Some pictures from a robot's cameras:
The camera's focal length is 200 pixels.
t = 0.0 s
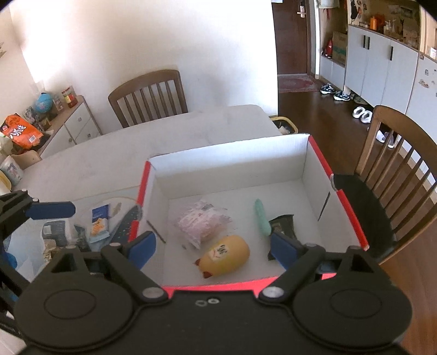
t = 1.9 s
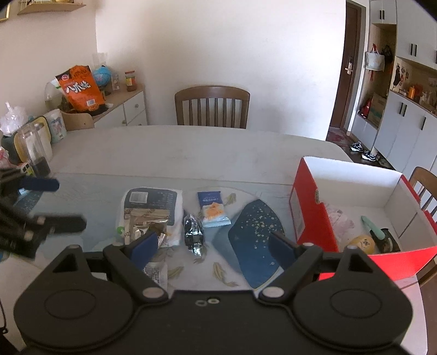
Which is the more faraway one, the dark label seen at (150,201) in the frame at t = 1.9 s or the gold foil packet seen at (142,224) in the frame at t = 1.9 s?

dark label

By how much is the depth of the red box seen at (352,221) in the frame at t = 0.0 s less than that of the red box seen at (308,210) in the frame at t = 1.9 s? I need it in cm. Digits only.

9.2

